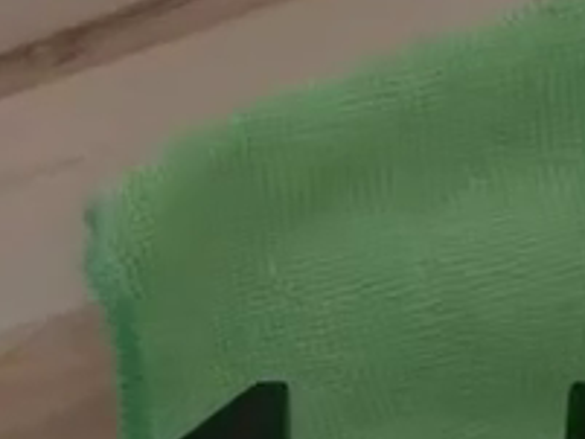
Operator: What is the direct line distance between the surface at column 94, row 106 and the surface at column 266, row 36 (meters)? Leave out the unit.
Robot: 0.036
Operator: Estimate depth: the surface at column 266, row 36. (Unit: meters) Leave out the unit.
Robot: 0.185
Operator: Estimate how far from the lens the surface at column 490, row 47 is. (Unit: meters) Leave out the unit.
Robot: 0.179
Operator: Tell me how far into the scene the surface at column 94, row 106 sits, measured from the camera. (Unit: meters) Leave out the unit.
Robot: 0.188
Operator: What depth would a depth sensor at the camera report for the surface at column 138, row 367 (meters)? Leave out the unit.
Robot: 0.182
